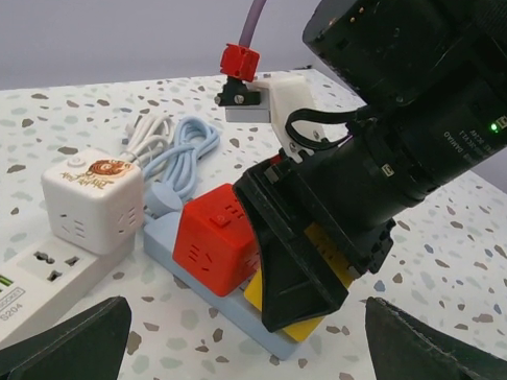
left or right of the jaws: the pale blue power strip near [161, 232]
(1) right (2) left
(2) left
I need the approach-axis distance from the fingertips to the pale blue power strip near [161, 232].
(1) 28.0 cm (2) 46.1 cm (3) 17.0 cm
(3) 17.0 cm
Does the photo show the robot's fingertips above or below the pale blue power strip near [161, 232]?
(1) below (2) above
(1) below
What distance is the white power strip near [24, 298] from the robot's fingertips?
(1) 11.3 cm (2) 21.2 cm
(2) 21.2 cm
